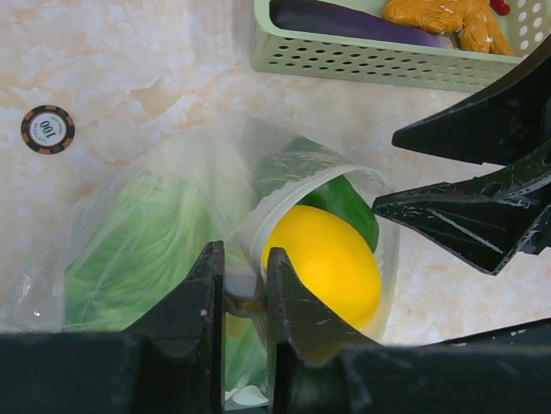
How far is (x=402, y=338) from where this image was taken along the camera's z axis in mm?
389

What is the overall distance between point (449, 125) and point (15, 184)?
31.7 cm

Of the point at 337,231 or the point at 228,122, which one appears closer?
the point at 337,231

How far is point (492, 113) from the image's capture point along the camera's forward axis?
0.893 ft

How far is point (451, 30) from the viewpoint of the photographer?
1.331 ft

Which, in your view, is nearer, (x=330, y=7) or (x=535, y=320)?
(x=330, y=7)

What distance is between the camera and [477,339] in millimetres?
408

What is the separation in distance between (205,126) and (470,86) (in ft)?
0.841

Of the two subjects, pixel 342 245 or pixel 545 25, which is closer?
pixel 342 245

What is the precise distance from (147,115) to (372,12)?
0.237m

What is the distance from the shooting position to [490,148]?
0.293 m

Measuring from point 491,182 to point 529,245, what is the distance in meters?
0.054

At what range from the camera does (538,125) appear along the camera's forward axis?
0.269m

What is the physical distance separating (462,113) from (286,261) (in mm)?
205

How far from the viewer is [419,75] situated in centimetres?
39.2

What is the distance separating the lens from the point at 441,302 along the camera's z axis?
0.404 m

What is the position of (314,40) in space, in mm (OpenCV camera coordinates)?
(28, -119, 310)

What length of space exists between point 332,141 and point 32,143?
251mm

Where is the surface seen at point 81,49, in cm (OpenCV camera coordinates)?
(-16.0, -12.9, 34.1)

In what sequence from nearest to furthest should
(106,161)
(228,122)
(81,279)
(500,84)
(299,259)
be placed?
1. (299,259)
2. (81,279)
3. (500,84)
4. (106,161)
5. (228,122)

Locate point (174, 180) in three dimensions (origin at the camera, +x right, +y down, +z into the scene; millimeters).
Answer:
(-57, -15, 238)

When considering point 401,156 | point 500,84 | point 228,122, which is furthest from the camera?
point 401,156

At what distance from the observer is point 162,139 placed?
35.1 cm
